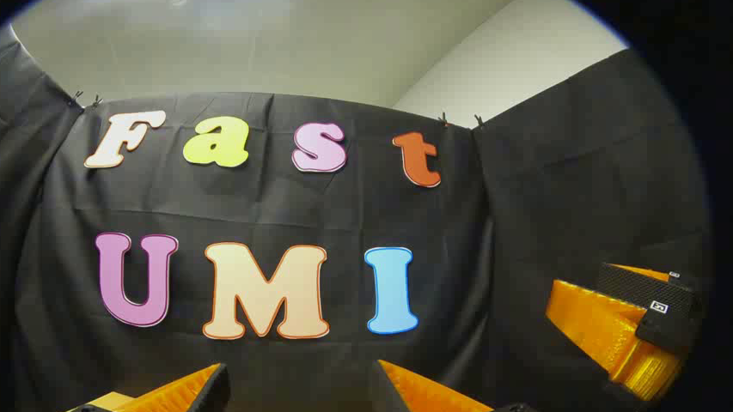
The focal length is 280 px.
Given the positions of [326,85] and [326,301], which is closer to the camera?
[326,301]

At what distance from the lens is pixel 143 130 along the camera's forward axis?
720mm

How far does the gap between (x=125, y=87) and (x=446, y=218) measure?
10.840 ft

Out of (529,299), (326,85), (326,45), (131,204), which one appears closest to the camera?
(131,204)

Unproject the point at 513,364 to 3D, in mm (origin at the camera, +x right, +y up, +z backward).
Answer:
(533, -541, -675)

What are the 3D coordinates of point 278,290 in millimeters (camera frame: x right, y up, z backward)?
(-228, -253, -667)

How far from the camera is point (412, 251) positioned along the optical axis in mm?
860

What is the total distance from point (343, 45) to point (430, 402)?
2.694 meters

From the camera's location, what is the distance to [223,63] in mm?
2080

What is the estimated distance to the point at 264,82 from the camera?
8.108ft

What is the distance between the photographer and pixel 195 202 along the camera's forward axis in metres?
0.688

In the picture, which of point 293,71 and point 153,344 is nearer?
point 153,344

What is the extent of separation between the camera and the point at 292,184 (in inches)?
32.23

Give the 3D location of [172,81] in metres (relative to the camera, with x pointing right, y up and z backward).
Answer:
(-1.840, 1.610, -2.059)

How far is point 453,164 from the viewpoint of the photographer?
106.8 cm

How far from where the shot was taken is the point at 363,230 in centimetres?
83.5

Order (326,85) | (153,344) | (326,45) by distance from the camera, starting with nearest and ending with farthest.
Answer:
(153,344) < (326,45) < (326,85)

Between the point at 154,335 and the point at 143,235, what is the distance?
1.098 ft

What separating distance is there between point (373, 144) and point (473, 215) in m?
0.467

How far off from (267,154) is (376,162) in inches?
14.32

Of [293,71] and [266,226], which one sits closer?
[266,226]

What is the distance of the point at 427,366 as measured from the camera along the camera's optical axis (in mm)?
725

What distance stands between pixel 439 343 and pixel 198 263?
2.587ft
